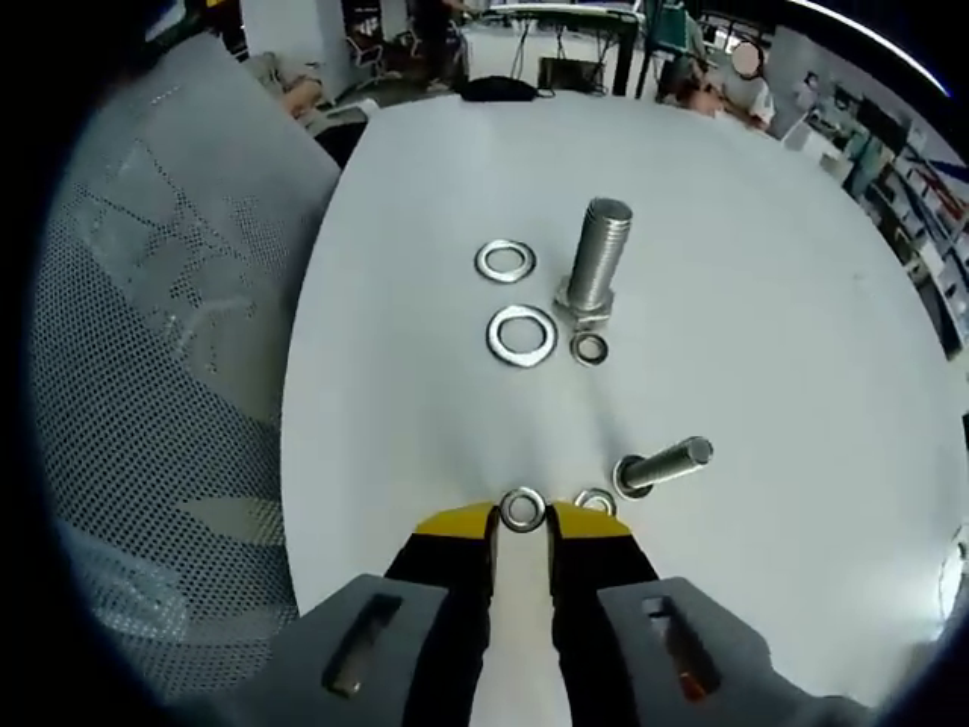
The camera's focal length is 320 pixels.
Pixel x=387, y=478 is zero centimetres above the table.
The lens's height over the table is fourteen centimetres.
